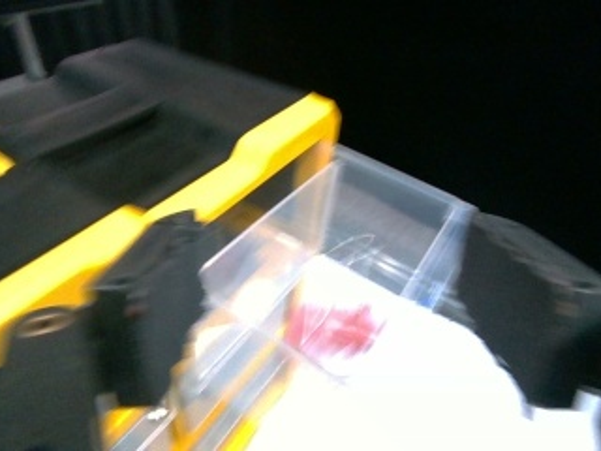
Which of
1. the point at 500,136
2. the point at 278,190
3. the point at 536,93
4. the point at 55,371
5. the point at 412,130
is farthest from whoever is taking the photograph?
the point at 412,130

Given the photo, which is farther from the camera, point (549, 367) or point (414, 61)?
point (414, 61)

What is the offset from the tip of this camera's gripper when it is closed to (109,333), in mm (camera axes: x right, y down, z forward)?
(-39, 10, -48)

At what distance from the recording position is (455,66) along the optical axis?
2.869 feet

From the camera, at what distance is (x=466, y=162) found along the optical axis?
1.00 meters

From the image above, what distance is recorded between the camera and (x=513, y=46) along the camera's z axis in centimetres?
80.1

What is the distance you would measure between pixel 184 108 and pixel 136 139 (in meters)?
0.03

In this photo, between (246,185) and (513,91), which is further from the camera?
(513,91)

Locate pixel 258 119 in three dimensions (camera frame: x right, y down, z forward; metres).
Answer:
(-0.021, -0.052, 0.199)

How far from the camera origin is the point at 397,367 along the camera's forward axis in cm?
45.7

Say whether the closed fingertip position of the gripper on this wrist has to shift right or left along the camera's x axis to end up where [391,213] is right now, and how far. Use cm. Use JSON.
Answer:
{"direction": "right", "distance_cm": 4.2}

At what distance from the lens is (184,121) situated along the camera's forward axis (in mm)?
195

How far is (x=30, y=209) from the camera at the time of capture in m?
0.14

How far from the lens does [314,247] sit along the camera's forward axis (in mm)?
251

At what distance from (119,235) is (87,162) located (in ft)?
0.18

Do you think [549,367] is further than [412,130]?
No

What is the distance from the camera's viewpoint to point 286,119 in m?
0.20

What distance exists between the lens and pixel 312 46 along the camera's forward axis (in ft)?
3.28

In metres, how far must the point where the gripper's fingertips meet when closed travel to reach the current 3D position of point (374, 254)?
0.14

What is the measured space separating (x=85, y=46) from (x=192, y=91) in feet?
6.08

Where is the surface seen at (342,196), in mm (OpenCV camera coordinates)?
(24, -17, 236)

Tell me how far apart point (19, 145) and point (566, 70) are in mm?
921

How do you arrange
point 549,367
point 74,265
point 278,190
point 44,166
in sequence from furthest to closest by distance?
point 278,190
point 44,166
point 74,265
point 549,367

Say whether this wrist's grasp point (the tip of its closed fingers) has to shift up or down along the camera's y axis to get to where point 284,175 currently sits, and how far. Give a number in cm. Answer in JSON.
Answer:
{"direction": "up", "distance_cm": 3.3}

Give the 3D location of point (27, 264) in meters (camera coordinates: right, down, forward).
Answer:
(-0.082, 0.012, 0.120)

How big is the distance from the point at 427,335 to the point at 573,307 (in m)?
0.45

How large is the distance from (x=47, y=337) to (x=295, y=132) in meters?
0.15
